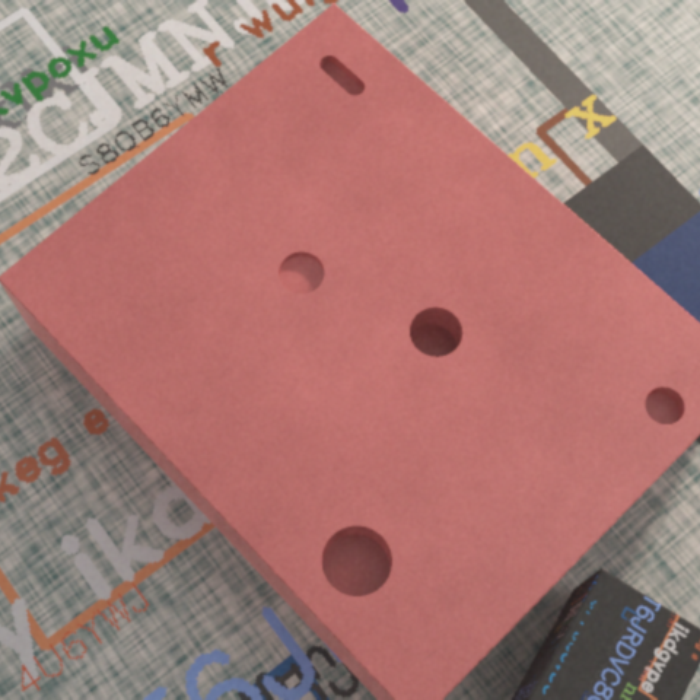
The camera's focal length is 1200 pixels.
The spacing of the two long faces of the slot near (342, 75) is 0.007 metres.
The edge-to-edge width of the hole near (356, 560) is 0.022 metres.
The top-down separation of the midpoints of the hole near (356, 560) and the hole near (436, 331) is 0.082 metres.
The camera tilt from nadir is 20 deg.
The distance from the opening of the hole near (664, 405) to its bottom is 0.007 metres.
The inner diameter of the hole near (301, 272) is 0.016 metres.
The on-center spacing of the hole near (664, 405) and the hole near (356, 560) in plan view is 0.114 metres.
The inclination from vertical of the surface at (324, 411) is 90 deg.
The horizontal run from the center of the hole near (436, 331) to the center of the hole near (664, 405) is 0.079 metres.
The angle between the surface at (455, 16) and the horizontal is 0 deg.
